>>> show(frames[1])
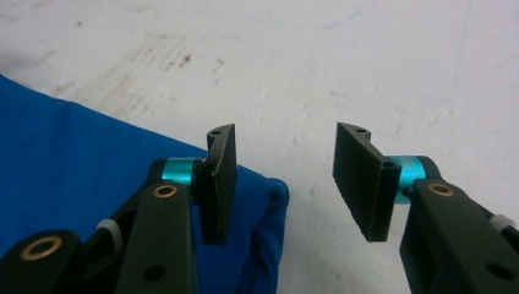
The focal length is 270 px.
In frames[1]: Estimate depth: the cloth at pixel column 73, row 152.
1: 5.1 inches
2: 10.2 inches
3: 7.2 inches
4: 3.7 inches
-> 3
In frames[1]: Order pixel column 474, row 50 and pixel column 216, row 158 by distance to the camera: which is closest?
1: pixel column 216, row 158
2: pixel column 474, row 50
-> 1
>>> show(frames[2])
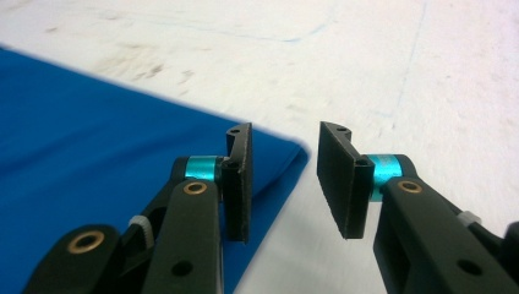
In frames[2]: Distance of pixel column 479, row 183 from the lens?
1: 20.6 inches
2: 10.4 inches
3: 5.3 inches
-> 3
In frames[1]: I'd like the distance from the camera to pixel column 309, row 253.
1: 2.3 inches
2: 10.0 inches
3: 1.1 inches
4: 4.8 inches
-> 4
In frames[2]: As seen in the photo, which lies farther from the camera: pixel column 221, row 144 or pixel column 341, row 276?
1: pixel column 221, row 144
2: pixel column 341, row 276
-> 1
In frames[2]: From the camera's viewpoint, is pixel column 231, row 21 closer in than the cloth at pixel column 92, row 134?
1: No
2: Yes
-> 1
